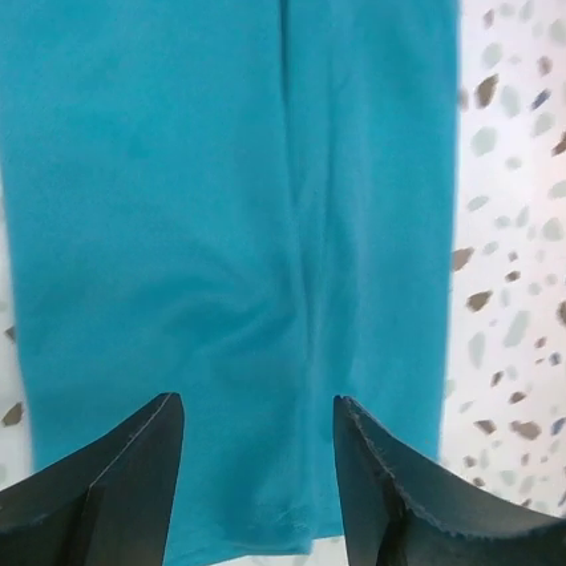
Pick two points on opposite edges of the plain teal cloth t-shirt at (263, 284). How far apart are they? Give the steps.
Physical size ≈ 21.4 cm
Endpoints: (13, 284), (448, 284)
Size in the image = 448 - 13 = 435 px
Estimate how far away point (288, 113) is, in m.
0.23
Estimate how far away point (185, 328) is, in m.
0.23
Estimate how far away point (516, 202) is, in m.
0.32
